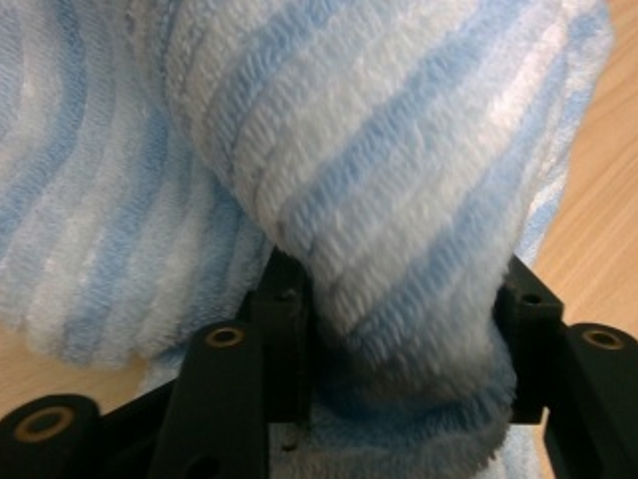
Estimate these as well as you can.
(1) How far does the camera sit from the point at column 379, row 194? (Unit: cm)
Solution: 7.5cm
(2) What's the camera depth reading for the point at column 353, row 212? (Unit: cm)
Solution: 7.6cm
(3) Can you measure the point at column 18, row 202 to the point at column 415, row 90? (Unit: cm)
Solution: 8.4cm
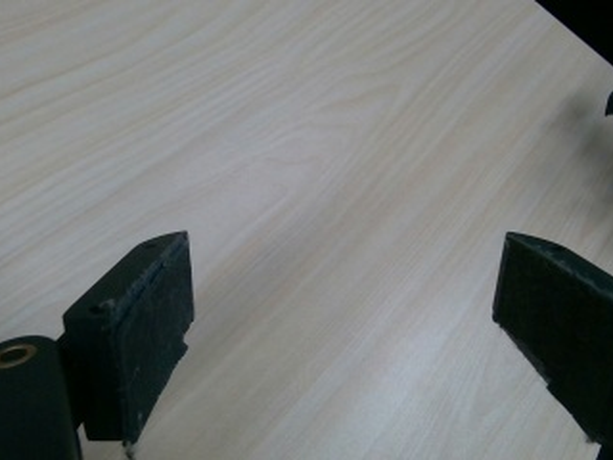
(4) How far does the camera sit from the point at column 211, row 173? (Unit: cm)
Solution: 23.8cm
(5) What's the camera depth reading for the point at column 385, row 334? (Unit: cm)
Solution: 22.6cm
(6) Can you measure the point at column 382, row 148 to the point at column 364, row 380? (Unit: cm)
Solution: 14.8cm
